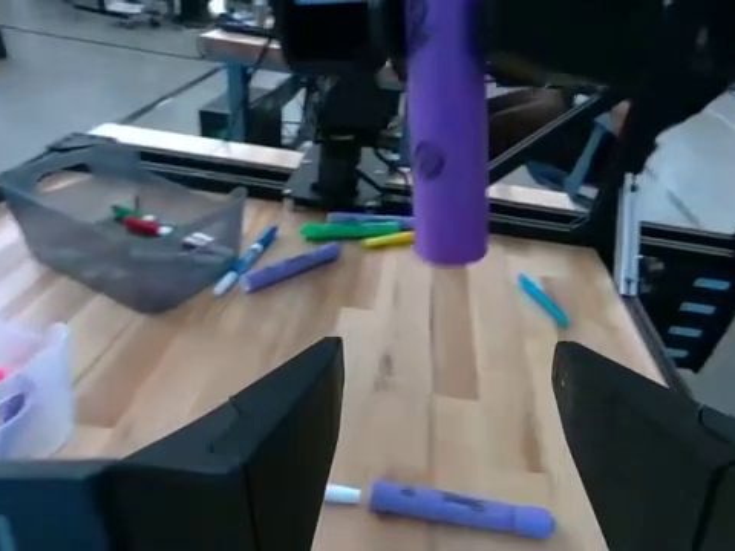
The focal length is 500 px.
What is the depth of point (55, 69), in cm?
346.1
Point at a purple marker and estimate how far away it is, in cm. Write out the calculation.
Position in the image: (446, 130)
Endpoints: (409, 134), (487, 133)
Span in pixels = √((487 - 409)² + (134 - 133)²) = 78 px
Actual span ≈ 1.7 cm
Distance = focal length · actual span / span in pixels = 500 · 1.7 / 78 = 10.9 cm
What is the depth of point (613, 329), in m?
0.531
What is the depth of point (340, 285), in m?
0.528
